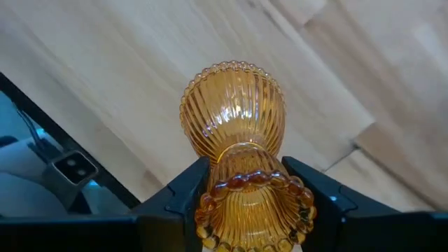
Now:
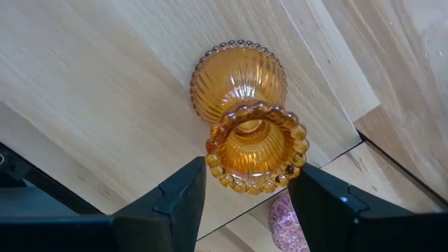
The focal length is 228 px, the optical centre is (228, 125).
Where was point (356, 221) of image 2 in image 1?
on the gripper
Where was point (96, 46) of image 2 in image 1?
[164, 87]
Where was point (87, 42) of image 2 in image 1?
[159, 85]
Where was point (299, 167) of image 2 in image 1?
on the gripper
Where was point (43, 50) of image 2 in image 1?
[133, 91]
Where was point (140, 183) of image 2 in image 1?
hidden
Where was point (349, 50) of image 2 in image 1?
[340, 81]
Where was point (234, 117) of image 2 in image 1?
moved
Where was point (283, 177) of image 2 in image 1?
moved
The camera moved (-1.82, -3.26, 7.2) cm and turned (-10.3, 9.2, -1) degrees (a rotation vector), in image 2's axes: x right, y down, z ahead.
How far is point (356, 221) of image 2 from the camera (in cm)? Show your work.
In image 1: it moves with the camera, so can't triangulate
Depth by eye ≈ 5.8 cm
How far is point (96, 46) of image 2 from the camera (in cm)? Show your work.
In image 1: (164, 87)
Lens distortion: small
Corrected for the turn = (164, 87) rotated by (10.3, -9.2, 1) degrees = (119, 37)
Parallax in x = 119 − 96 = 23 px
Pixels from centre = 119 − 228 = -109 px
Depth = (focal length × move right − pixels from centre × move ahead) ÷ parallax = (228 × (-1.82) − (-109) × 7.2) ÷ 23 = (-414.96 − (-784.8)) ÷ 23 = 369.84 ÷ 23 = 16.1 cm
